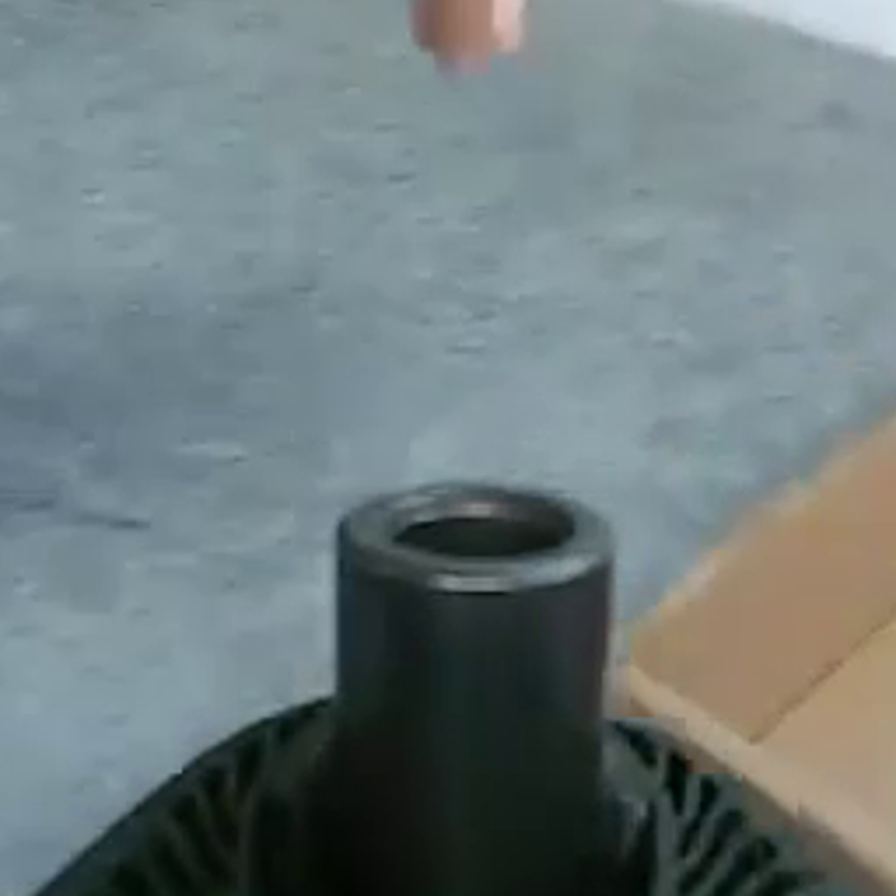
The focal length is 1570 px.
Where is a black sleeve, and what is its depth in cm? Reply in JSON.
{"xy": [470, 701], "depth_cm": 10.9}
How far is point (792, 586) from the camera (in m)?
0.267
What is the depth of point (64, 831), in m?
0.268
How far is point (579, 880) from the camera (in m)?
0.116
